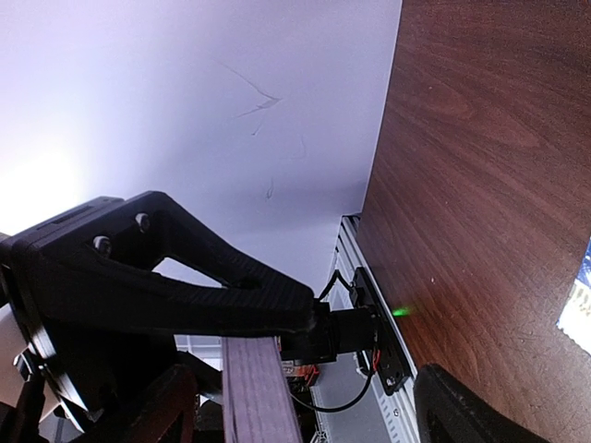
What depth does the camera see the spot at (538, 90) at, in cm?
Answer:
16.0cm
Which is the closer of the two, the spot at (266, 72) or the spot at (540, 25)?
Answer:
the spot at (540, 25)
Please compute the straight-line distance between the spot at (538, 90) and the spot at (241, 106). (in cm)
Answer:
37.5cm
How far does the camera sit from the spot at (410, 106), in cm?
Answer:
33.5cm
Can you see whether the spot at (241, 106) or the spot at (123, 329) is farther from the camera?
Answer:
the spot at (241, 106)
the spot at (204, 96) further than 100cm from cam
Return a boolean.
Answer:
false
